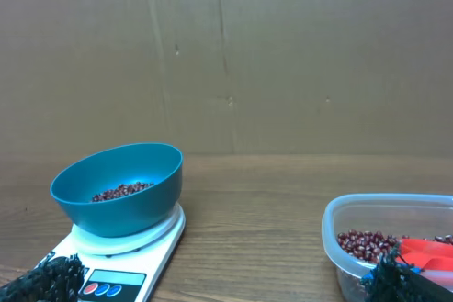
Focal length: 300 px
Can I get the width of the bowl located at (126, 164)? I'd say 13.6cm.
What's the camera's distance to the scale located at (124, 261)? It's about 34.4cm away.
